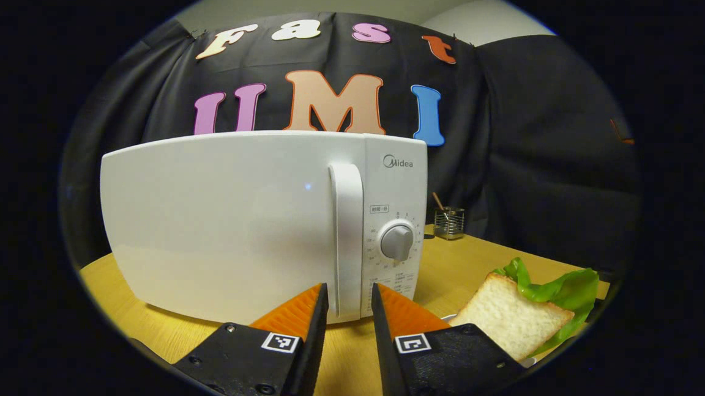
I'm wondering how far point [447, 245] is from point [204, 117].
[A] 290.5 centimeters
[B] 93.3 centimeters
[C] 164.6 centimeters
[B]

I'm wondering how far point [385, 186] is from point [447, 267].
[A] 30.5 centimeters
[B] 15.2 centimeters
[A]

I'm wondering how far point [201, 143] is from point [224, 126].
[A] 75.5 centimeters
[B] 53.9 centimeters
[B]

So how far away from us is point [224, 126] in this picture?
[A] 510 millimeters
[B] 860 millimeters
[A]

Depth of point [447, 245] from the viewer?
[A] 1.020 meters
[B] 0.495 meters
[B]

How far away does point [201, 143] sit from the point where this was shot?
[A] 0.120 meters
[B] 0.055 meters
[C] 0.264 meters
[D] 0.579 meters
[A]

